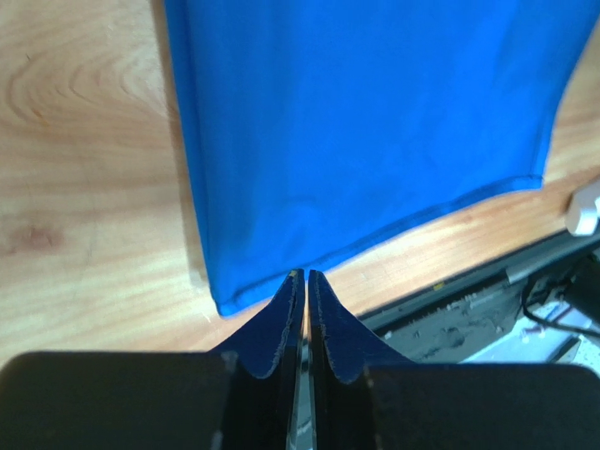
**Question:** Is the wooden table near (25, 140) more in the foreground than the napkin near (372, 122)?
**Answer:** yes

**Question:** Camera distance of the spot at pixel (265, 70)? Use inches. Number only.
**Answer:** 5.9

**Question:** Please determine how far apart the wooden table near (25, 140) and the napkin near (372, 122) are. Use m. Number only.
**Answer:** 0.136

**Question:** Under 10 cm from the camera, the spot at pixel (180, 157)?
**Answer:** no

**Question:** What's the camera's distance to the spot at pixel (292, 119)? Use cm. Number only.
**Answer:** 16.7

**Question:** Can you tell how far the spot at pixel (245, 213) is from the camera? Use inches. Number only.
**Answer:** 7.0

